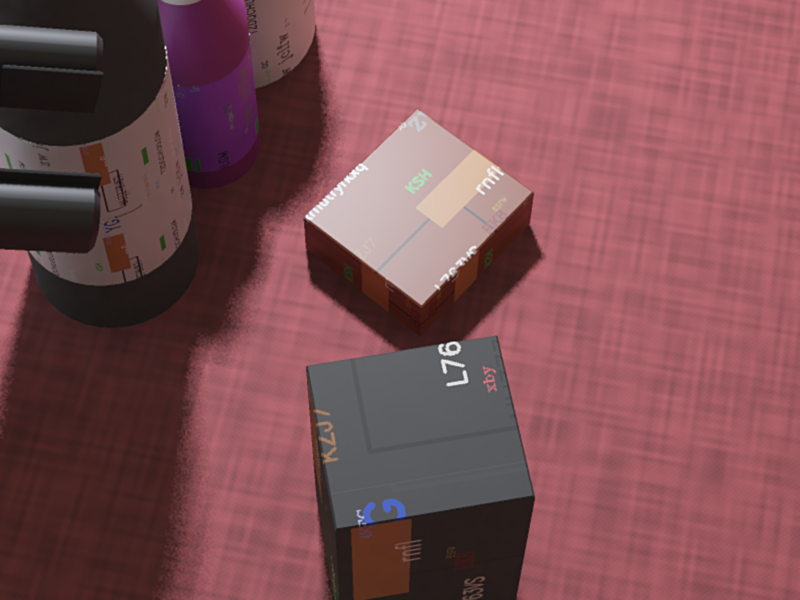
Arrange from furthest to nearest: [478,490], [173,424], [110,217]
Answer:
[173,424], [110,217], [478,490]

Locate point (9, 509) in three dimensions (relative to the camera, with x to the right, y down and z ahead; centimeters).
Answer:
(-16.7, 9.0, 80.8)

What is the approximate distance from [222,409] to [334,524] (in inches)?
6.81

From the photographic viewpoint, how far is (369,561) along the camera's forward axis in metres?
0.70

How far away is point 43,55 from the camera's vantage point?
469 millimetres

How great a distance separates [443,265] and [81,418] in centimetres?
17.3

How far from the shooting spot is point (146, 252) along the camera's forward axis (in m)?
0.80

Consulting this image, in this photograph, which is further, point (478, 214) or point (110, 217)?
point (478, 214)

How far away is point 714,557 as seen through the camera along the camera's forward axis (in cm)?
80.1

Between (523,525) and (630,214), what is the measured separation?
229 millimetres

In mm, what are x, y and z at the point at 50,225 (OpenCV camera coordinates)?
(-85, -18, 457)

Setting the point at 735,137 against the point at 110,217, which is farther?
the point at 735,137

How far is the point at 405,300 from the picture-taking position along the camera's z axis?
83.1 cm

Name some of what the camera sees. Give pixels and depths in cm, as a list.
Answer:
- box (418, 221): 84.4 cm

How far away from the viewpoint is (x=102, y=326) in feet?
2.79

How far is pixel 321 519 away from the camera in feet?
2.59

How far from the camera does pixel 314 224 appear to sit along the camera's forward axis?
843mm

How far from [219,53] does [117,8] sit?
0.12 meters
